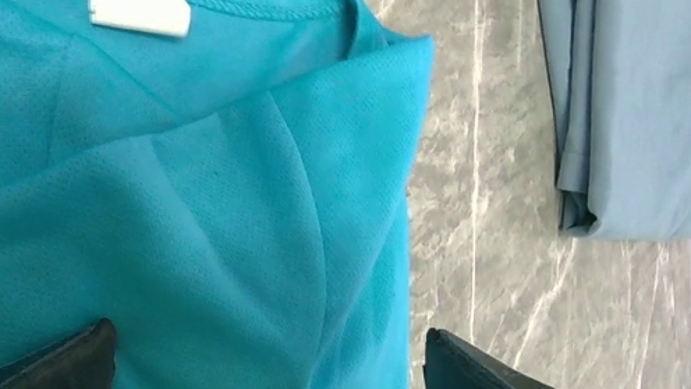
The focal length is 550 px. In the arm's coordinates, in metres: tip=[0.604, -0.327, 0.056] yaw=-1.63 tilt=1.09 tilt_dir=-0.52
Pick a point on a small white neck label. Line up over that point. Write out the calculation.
Small white neck label: pixel (124, 3)
Where the gripper would land: (242, 334)
Error right in the picture ≈ -0.034 m
Error up in the picture ≈ 0.090 m
Picture right, in the arm's axes = (cos(yaw), sin(yaw)) = (cos(-1.63), sin(-1.63)) = (-0.059, -0.998)
Picture up, in the arm's axes = (-sin(yaw), cos(yaw)) = (0.998, -0.059)
Move = error right · picture right + error up · picture up = -0.034 · (-0.059, -0.998) + 0.090 · (0.998, -0.059) = (0.092, 0.029) m
Target = tip + move = (0.604, -0.327) + (0.092, 0.029) = (0.696, -0.298) m
Distance to move = √(0.092² + 0.029²) = 0.096 m
Already lined up (within 0.02 m)? 0.096 ≥ 0.02, so no
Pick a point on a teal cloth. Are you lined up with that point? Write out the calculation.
Teal cloth: pixel (56, 172)
Where the gripper would land: (242, 334)
Error right in the picture ≈ -0.052 m
Error up in the picture ≈ 0.041 m
Picture right, in the arm's axes = (cos(yaw), sin(yaw)) = (cos(-1.63), sin(-1.63)) = (-0.059, -0.998)
Picture up, in the arm's axes = (-sin(yaw), cos(yaw)) = (0.998, -0.059)
Move = error right · picture right + error up · picture up = -0.052 · (-0.059, -0.998) + 0.041 · (0.998, -0.059) = (0.044, 0.049) m
Target = tip + move = (0.604, -0.327) + (0.044, 0.049) = (0.648, -0.278) m
Distance to move = √(0.044² + 0.049²) = 0.066 m
Lined up (within 0.02 m)? 0.066 ≥ 0.02, so no
